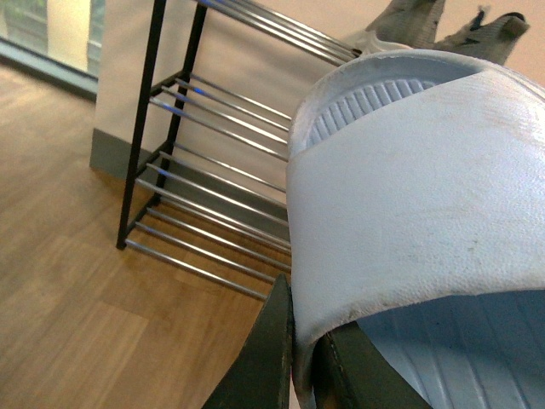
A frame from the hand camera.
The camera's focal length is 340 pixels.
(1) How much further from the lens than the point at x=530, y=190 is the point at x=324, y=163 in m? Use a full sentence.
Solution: Subtracting the depth of the point at x=530, y=190 from that of the point at x=324, y=163 gives 0.029 m.
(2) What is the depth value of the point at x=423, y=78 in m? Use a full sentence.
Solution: The distance between the camera and the point at x=423, y=78 comes out to 0.115 m.
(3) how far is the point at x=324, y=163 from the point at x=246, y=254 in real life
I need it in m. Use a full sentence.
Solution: In the real scene, the point at x=246, y=254 and the point at x=324, y=163 are separated by 0.741 m, point to point.
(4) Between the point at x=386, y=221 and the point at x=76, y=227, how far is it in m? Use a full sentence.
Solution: In the real scene, the point at x=76, y=227 and the point at x=386, y=221 are separated by 0.772 m, point to point.
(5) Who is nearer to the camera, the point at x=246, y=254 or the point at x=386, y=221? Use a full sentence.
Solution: The point at x=246, y=254 and the point at x=386, y=221 differ in depth, and the closer of them is the point at x=386, y=221.
